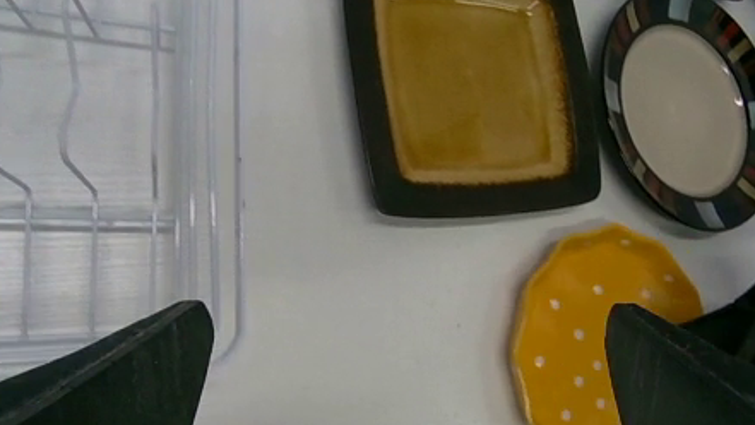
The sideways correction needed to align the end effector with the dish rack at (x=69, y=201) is 19.5 centimetres left.
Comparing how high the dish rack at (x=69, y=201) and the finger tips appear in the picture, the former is higher.
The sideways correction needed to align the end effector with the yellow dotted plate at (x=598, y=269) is 13.3 centimetres right.
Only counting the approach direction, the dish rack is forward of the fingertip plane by 16.4 centimetres.
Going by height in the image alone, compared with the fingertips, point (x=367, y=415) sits lower.
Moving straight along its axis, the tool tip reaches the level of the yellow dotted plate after 23.1 centimetres.
